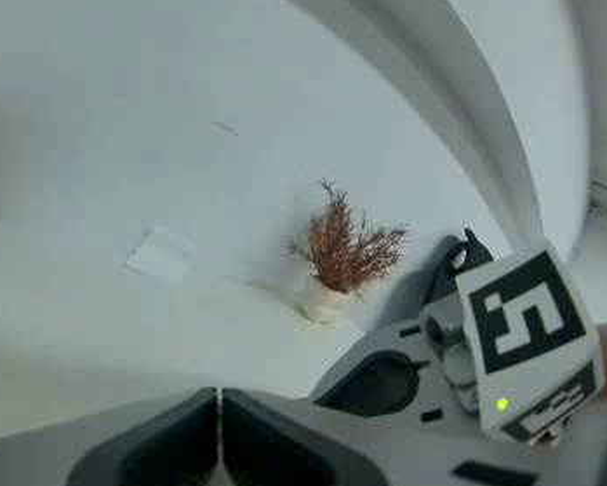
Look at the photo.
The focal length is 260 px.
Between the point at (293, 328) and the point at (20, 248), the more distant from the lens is the point at (293, 328).
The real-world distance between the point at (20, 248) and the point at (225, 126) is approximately 40.3 centimeters.
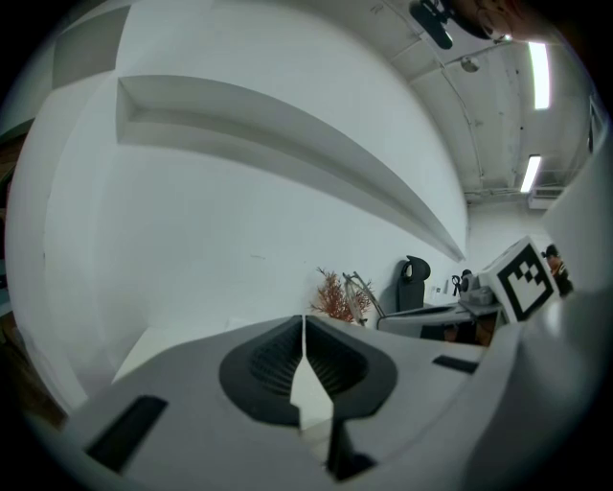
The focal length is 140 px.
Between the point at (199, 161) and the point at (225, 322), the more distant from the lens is the point at (225, 322).
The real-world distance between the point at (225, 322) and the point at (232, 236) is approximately 28.5 centimeters.
